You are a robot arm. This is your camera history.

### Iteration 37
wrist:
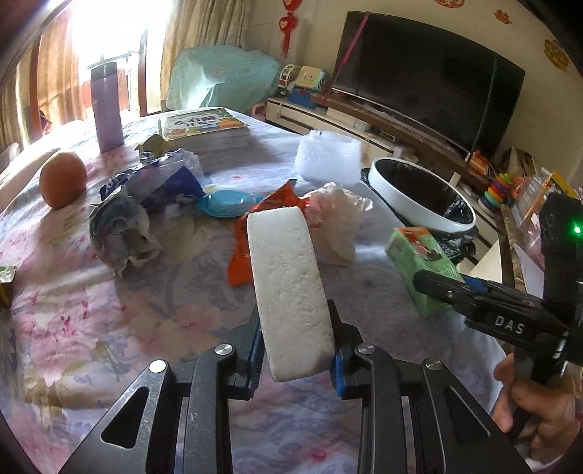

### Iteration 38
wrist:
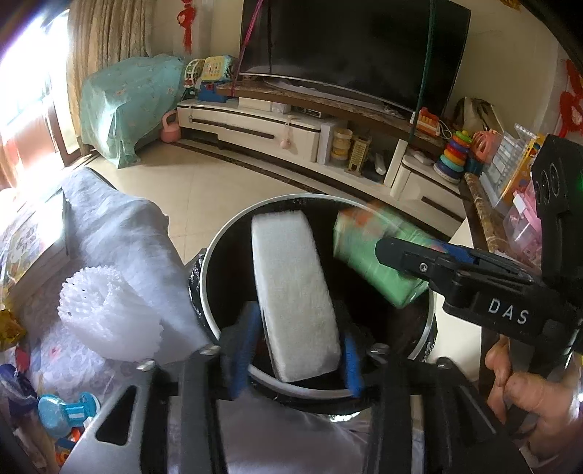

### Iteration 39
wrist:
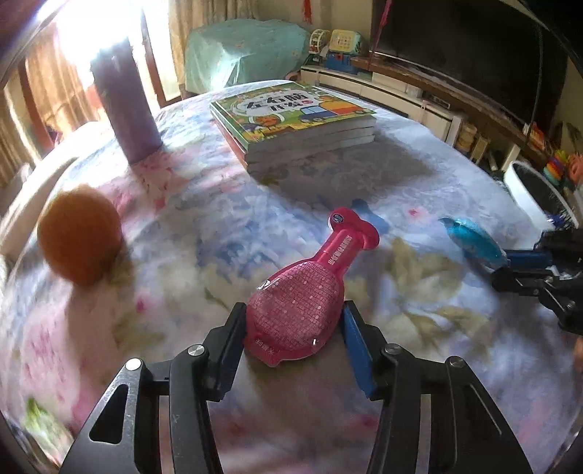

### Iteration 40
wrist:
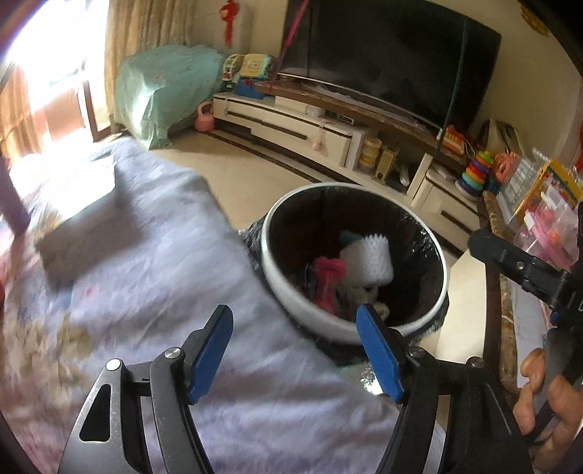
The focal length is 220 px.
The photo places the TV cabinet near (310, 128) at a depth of 43.6 in.
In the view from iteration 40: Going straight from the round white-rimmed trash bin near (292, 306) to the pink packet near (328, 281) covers 3.1 in.
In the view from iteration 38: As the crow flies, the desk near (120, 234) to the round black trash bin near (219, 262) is 5.5 in.
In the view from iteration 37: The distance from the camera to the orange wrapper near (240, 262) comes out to 7.3 in.
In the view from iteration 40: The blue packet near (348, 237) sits 11.7 in from the camera.
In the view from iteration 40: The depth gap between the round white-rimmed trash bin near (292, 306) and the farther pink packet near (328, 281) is 2.7 in.
